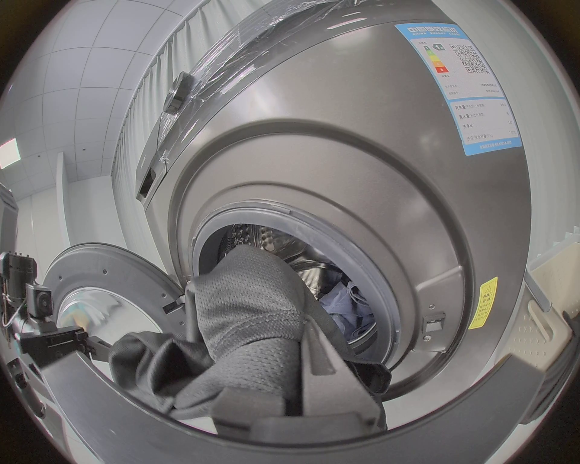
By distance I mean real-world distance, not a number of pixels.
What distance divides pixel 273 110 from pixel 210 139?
0.079 metres

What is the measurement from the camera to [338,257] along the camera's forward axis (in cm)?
12.3

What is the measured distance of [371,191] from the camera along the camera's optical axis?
0.330 ft

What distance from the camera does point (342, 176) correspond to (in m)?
0.106

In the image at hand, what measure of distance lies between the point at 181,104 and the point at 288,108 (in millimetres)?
149

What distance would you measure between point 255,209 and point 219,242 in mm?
142

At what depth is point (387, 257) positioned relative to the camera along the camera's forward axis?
111 millimetres

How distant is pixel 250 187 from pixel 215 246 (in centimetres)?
14.8

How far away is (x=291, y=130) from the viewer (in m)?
0.108

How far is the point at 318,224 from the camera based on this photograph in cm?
12.4

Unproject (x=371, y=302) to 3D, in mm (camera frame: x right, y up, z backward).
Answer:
(71, -63, -122)

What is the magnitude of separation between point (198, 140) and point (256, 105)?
0.083m

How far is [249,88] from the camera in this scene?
10.4cm

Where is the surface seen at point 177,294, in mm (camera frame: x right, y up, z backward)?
(-227, -126, -259)

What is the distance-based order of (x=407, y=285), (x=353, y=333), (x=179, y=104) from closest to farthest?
(x=407, y=285), (x=179, y=104), (x=353, y=333)

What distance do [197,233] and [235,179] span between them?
108 mm

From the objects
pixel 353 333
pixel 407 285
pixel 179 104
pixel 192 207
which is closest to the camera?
pixel 407 285

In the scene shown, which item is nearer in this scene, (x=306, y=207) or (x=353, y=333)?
(x=306, y=207)

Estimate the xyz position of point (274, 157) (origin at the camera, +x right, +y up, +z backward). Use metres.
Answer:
(-0.013, 0.063, -0.124)

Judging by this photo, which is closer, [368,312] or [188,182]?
[188,182]

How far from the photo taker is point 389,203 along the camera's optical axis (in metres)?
0.097

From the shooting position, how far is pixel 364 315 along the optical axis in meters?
0.268

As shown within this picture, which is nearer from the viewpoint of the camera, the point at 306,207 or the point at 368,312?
the point at 306,207
